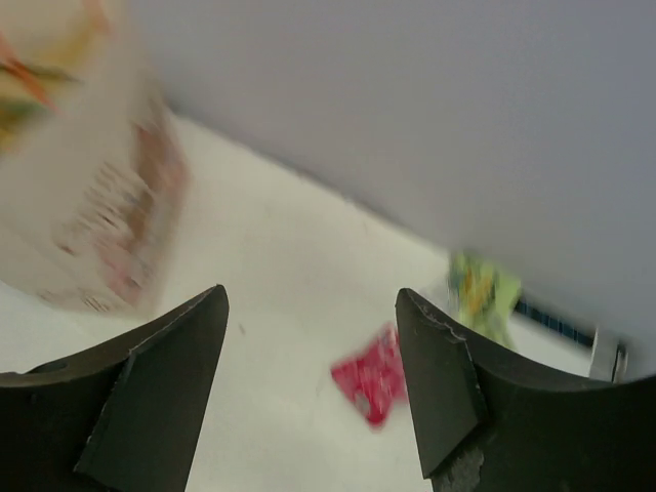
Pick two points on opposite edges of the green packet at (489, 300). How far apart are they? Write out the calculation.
Actual size ≈ 8.7 cm
Edge pixels: (449, 296), (514, 303)
Size in pixels = √((514 - 449)² + (303 - 296)²) = 65 px
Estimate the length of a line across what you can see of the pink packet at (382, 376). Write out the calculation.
Actual size ≈ 6.8 cm
Edge pixels: (363, 352), (401, 400)
Size in pixels = √((401 - 363)² + (400 - 352)²) = 61 px
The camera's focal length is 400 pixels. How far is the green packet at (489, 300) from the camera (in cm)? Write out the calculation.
Distance from the camera = focal length × actual size / size in pixels = 400 × 8.7 / 65 = 53.5 cm
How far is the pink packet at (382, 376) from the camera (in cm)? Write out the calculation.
Distance from the camera = focal length × actual size / size in pixels = 400 × 6.8 / 61 = 44.6 cm
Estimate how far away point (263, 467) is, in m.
0.42
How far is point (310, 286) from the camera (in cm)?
50.9
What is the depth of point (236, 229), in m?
0.54
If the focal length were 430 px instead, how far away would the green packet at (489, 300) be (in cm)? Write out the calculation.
Distance from the camera = focal length × actual size / size in pixels = 430 × 8.7 / 65 = 57.6 cm
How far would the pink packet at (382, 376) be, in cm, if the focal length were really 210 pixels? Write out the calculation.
Distance from the camera = focal length × actual size / size in pixels = 210 × 6.8 / 61 = 23.4 cm
